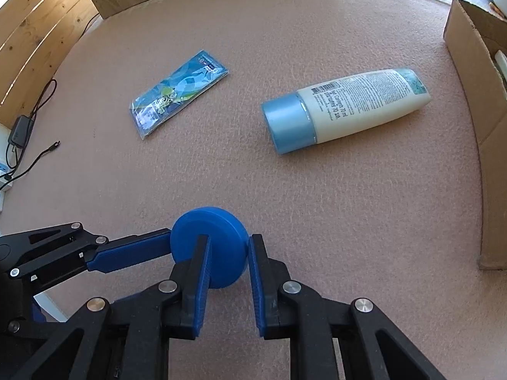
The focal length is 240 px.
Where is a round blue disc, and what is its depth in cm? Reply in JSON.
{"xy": [228, 235], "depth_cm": 12.3}
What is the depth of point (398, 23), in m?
0.175
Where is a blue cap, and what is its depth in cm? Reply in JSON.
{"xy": [288, 119], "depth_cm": 15.1}
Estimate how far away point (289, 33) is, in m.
0.215
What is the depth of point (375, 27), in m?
0.183
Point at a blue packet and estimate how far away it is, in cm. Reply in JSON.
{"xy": [156, 105], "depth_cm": 22.8}
